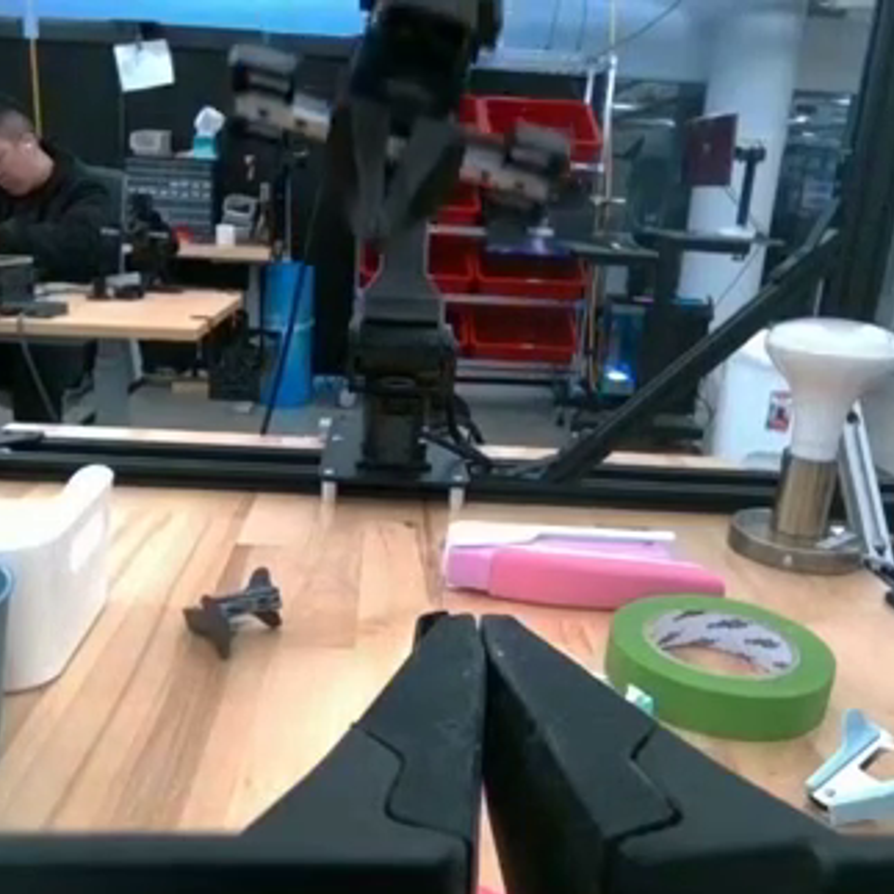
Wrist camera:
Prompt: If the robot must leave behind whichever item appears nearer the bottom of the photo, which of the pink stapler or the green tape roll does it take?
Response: The pink stapler.

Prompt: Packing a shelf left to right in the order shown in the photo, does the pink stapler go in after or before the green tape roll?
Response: Before.

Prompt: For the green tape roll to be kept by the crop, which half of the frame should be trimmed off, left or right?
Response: Left.

